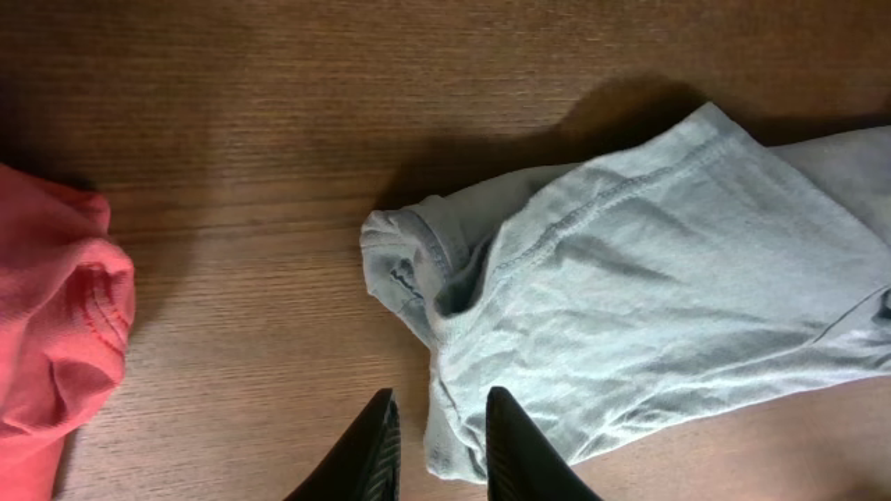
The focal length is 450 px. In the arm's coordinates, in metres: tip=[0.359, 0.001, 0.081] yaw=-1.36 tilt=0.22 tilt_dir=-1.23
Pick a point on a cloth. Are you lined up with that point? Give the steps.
Cloth: at (66, 270)
Going straight down, the gripper lands at: (397, 253)
Gap right in the picture ~ -0.081 m
Gap up in the picture ~ 0.022 m, ignoring height (the point only appears below the landing spot because of the viewpoint)
Picture right, in the arm's axes = (cos(yaw), sin(yaw)) = (cos(-1.36), sin(-1.36)) = (0.209, -0.978)
Picture up, in the arm's axes = (-sin(yaw), cos(yaw)) = (0.978, 0.209)
Move = gap right * picture right + gap up * picture up = -0.081 * (0.209, -0.978) + 0.022 * (0.978, 0.209) = (0.005, 0.084) m
New position = tip + move = (0.359, 0.001) + (0.005, 0.084) = (0.364, 0.085) m
Distance to move = sqrt(0.005**2 + 0.084**2) = 0.084 m
Lined up (within 0.02 m)? 0.084 >= 0.02, so no
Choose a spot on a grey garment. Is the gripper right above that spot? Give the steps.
Grey garment: at (648, 284)
Going straight down, the gripper lands at: (397, 253)
Gap right in the picture ~ 0.101 m
Gap up in the picture ~ -0.019 m
Picture right, in the arm's axes = (cos(yaw), sin(yaw)) = (cos(-1.36), sin(-1.36)) = (0.209, -0.978)
Picture up, in the arm's axes = (-sin(yaw), cos(yaw)) = (0.978, 0.209)
Move = gap right * picture right + gap up * picture up = 0.101 * (0.209, -0.978) + (-0.019) * (0.978, 0.209) = (0.003, -0.103) m
New position = tip + move = (0.359, 0.001) + (0.003, -0.103) = (0.362, -0.102) m
Distance to move = sqrt(0.003**2 + (-0.103)**2) = 0.103 m
Lined up (within 0.02 m)? 0.103 >= 0.02, so no
